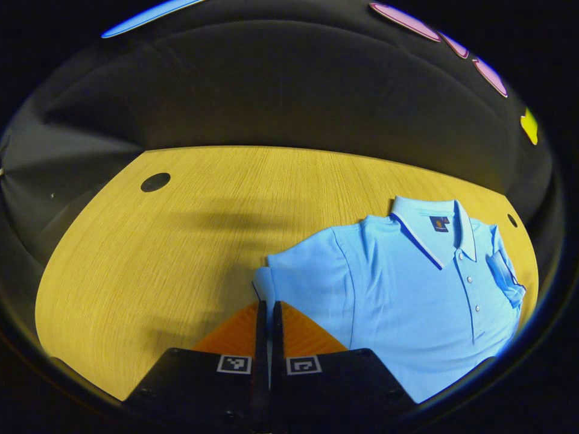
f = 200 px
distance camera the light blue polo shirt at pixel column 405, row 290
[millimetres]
I'd estimate 151 millimetres.
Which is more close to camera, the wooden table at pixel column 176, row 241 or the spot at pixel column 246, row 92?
The wooden table at pixel column 176, row 241 is in front.
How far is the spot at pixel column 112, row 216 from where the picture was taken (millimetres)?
196 millimetres, roughly.
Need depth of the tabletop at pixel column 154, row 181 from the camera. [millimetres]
254 millimetres, roughly.
